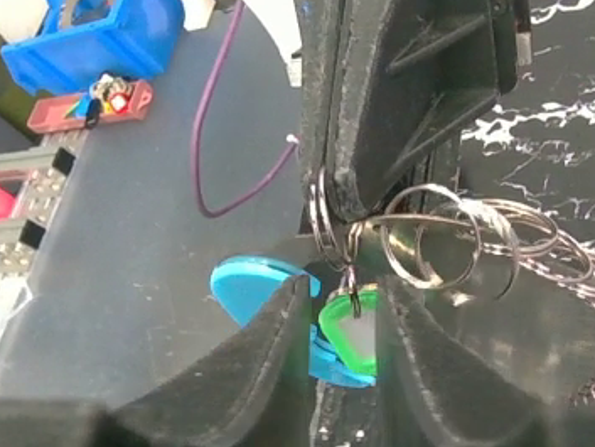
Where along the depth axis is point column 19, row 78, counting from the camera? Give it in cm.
Approx. 97cm.
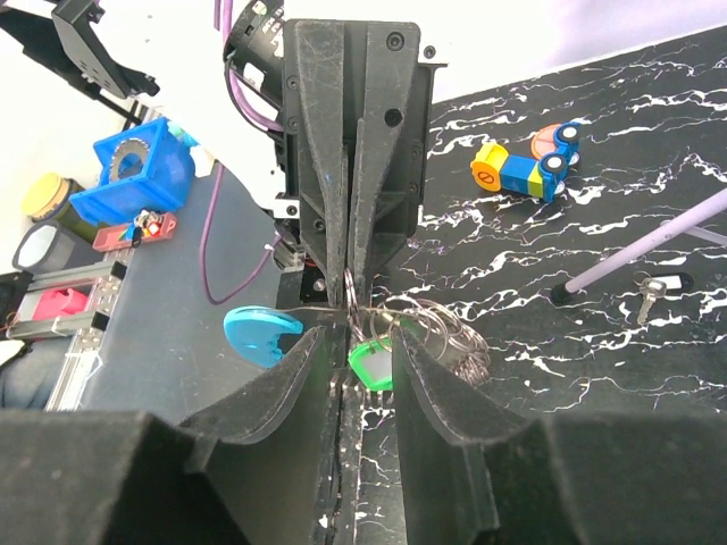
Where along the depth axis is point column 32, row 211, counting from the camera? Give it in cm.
Approx. 215cm.
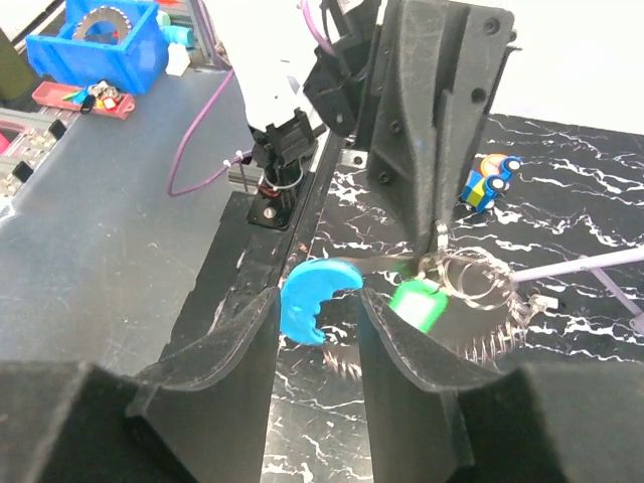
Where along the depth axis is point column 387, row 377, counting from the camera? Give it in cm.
Approx. 8cm.
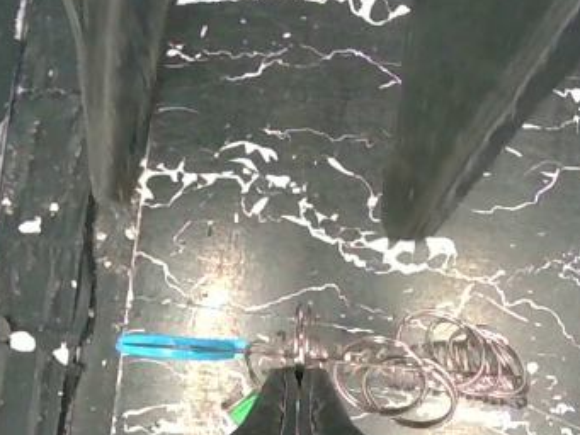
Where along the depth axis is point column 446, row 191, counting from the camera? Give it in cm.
Approx. 13cm.
